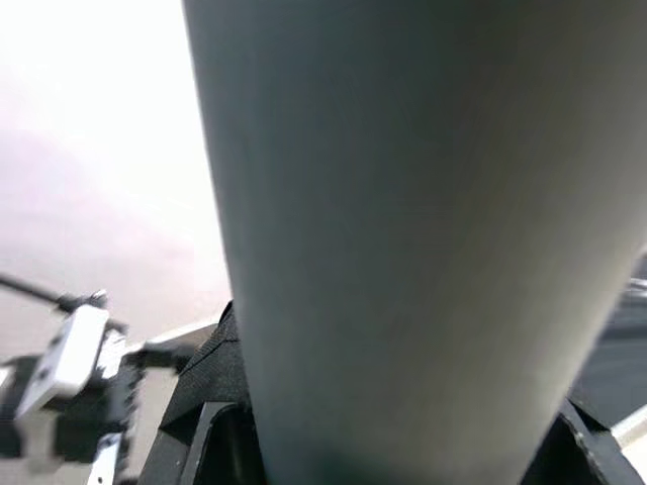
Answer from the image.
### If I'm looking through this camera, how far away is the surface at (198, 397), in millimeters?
The surface at (198, 397) sits about 65 mm away.

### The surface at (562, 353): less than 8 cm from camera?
Yes

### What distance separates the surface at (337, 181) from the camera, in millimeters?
The surface at (337, 181) sits about 44 mm away.

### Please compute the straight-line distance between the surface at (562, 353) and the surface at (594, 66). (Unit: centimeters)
About 3.7 cm, straight-line.

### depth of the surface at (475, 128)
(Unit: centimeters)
Roughly 4.0 cm.

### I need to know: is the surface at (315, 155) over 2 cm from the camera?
Yes

